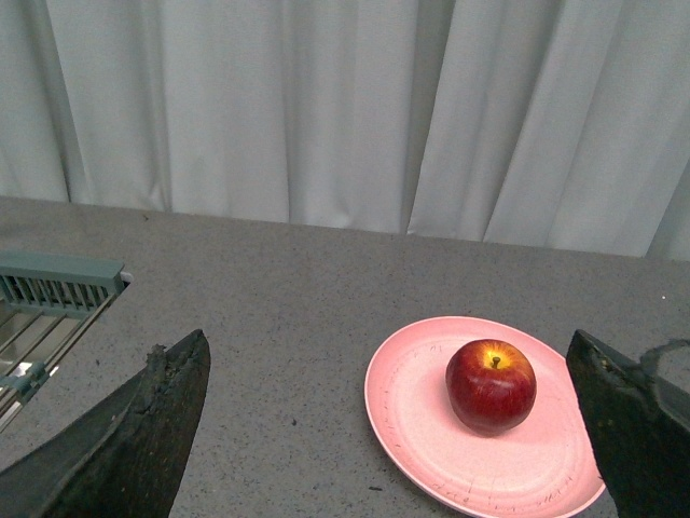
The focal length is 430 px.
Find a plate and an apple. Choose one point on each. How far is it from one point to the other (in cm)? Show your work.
Plate: at (530, 472), depth ≈ 37.1 cm
Apple: at (490, 377), depth ≈ 36.7 cm
Offset in the image plane ≈ 9.2 cm
Depth offset = 37.1 - 36.7 = 0.4 cm
Distance = sqrt(offset in the image plane^2 + depth offset^2) = sqrt(9.2^2 + 0.4^2) = 9.2 cm
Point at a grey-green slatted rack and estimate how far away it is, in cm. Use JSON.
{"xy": [54, 294], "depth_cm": 61.0}
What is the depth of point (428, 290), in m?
0.593
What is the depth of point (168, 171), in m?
0.720
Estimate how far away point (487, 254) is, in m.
0.685
